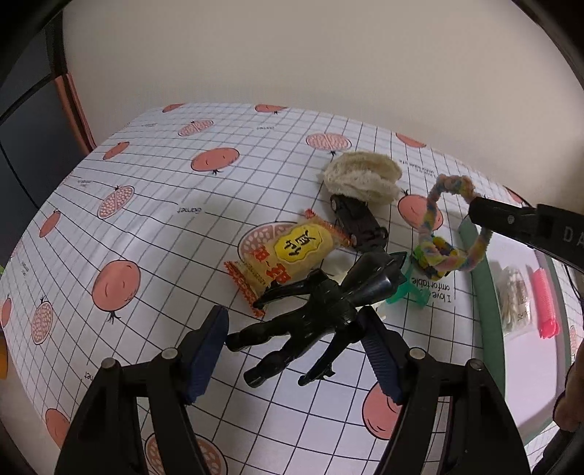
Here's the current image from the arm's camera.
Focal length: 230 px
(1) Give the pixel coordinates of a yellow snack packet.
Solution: (288,256)
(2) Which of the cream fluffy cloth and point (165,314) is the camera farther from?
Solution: the cream fluffy cloth
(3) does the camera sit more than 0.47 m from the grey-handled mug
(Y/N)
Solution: I can't tell, because I don't see any grey-handled mug.
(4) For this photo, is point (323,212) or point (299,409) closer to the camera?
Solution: point (299,409)
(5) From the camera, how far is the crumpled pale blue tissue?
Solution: I don't see the crumpled pale blue tissue anywhere in the frame.
